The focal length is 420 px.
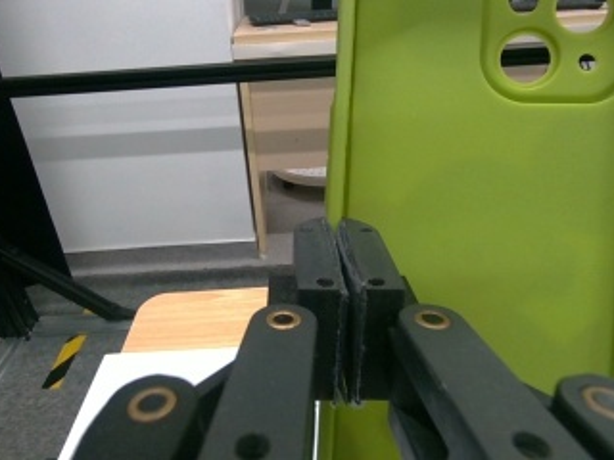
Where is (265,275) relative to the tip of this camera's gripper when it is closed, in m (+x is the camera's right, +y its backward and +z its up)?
(-0.148, -1.315, -0.148)

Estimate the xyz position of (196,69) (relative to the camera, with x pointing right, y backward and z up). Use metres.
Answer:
(-0.242, -0.897, 0.350)

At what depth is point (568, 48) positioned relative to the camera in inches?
6.03

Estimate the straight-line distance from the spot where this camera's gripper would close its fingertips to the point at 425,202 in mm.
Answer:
67

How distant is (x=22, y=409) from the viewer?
3.416 feet

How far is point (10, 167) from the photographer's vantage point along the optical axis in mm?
1038

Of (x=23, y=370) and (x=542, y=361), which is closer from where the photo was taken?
(x=542, y=361)

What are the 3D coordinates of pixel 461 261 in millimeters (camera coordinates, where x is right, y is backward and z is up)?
(60, -164, -12)

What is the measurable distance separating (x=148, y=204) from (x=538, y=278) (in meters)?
1.367

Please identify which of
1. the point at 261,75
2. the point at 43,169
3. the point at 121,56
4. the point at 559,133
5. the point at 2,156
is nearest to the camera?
the point at 559,133

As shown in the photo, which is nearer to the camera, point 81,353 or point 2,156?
point 2,156

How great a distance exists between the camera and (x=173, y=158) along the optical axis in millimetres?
1299

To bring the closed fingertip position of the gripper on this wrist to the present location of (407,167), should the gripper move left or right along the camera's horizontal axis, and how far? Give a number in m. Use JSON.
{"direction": "right", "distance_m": 0.034}

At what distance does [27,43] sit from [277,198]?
1.099 meters

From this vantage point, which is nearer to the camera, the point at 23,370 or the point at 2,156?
the point at 2,156

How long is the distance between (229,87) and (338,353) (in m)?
1.226

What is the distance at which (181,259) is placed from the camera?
149.3 cm

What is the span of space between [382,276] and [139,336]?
1.095 ft

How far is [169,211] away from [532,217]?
1356mm

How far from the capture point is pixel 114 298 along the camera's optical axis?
1.342 m

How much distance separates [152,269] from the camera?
4.839 ft

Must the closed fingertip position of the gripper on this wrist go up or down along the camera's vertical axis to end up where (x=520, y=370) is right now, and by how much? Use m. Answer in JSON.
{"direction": "down", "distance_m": 0.048}

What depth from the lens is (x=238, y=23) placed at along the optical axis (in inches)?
50.50

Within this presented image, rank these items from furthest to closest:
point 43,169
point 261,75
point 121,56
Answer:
point 43,169, point 121,56, point 261,75

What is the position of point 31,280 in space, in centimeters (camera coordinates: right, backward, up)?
(-86.4, -126.0, -16.0)

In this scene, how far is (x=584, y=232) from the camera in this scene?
6.26 inches

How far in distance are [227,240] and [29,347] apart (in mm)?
693
